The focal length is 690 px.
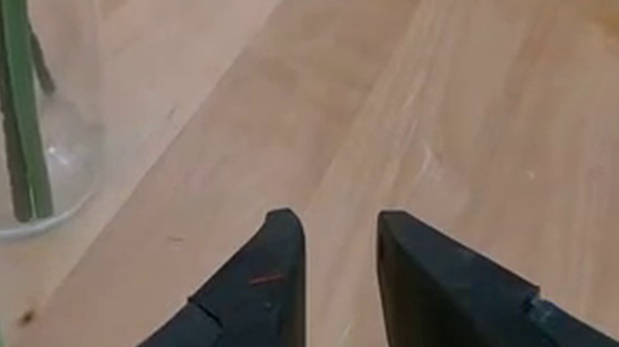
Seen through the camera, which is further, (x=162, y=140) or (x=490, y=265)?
(x=162, y=140)

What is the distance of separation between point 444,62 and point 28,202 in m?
0.165

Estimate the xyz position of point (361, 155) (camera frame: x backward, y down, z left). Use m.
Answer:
(-0.233, -0.006, -0.017)

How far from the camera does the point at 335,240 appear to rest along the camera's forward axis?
211 mm

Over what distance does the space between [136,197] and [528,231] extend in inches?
5.05

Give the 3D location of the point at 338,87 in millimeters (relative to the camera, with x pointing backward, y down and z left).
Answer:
(-247, -31, -10)

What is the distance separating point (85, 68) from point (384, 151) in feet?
0.341

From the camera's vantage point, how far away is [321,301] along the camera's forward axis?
7.82 inches

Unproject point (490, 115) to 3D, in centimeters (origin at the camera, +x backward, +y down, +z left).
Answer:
(-26.0, -2.2, -6.7)

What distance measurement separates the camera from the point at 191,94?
0.228 meters

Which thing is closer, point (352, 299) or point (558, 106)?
point (352, 299)

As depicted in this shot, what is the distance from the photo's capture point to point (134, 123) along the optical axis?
21.5 cm

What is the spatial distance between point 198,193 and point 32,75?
0.224 ft

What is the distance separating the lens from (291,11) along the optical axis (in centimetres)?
26.4

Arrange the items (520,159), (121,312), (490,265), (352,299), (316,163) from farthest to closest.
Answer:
(520,159) → (316,163) → (352,299) → (121,312) → (490,265)

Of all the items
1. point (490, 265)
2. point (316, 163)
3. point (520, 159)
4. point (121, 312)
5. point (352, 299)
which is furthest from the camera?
point (520, 159)

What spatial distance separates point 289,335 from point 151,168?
0.141 m

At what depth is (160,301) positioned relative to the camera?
7.28 inches

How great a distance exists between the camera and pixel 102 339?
175 mm

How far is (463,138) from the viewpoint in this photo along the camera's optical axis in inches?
9.84

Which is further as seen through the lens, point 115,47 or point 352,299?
point 115,47

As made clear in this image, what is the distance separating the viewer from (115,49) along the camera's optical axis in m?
0.230
